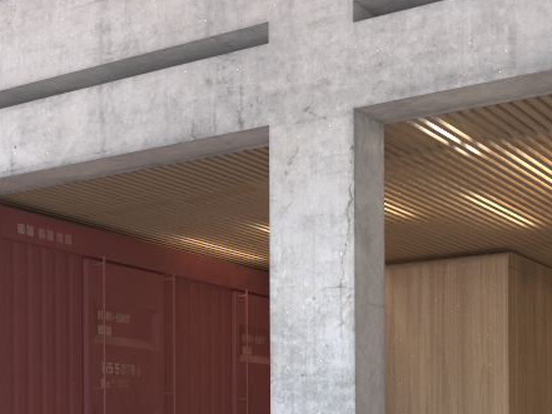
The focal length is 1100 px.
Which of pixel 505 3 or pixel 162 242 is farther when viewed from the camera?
pixel 162 242

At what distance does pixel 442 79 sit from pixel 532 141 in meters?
1.12

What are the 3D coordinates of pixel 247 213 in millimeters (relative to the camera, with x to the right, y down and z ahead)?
(-212, 54, 8325)

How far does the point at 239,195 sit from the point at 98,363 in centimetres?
173

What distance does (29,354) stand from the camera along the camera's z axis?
25.5 ft

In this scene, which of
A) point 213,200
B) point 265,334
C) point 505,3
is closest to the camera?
point 505,3

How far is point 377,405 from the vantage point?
227 inches

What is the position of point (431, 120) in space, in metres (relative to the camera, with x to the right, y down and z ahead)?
(0.83, -0.45, 6.11)

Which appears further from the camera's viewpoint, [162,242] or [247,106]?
[162,242]

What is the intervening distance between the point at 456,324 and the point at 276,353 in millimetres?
4017

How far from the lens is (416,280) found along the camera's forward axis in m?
9.88

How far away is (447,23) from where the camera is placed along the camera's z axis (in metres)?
5.69

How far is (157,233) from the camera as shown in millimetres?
9002

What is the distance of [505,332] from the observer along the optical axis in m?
9.31

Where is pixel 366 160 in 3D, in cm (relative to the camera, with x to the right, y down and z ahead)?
(47, -23, 596)

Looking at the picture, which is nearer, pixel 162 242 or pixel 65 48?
pixel 65 48

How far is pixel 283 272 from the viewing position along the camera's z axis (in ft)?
19.6

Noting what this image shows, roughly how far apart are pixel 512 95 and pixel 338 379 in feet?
5.45

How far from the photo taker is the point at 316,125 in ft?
19.7

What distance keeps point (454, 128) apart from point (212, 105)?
1.36 metres

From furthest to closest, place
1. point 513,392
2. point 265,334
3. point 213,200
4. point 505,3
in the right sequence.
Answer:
point 265,334 > point 513,392 > point 213,200 > point 505,3

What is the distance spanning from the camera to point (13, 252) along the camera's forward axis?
308 inches

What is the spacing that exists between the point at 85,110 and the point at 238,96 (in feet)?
3.72
